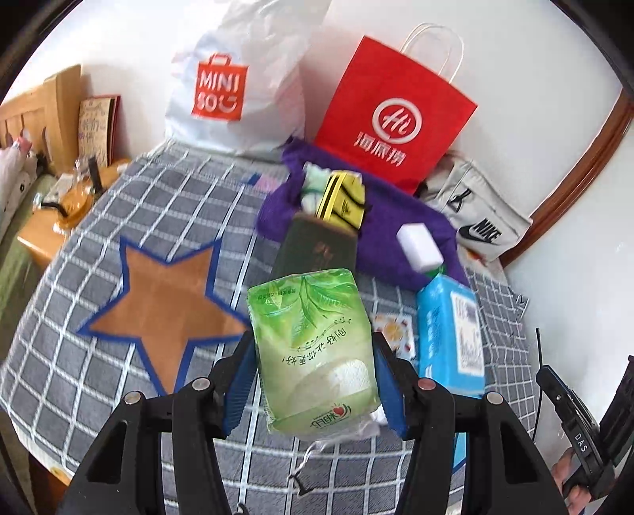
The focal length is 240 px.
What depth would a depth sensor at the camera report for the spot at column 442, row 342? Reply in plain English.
The camera is separated from the spot at column 442, row 342 by 26 centimeters.
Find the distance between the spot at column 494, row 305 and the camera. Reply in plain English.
By my estimate, the spot at column 494, row 305 is 44 centimeters from the camera.
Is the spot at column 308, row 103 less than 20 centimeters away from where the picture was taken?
No.
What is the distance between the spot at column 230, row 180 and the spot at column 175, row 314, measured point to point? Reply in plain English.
Between the spot at column 230, row 180 and the spot at column 175, row 314, the distance is 22 centimeters.
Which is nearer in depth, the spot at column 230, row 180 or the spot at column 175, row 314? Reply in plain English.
When the spot at column 230, row 180 and the spot at column 175, row 314 are compared by distance to the camera, the closer is the spot at column 175, row 314.
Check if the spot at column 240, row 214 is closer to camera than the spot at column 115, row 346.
No.
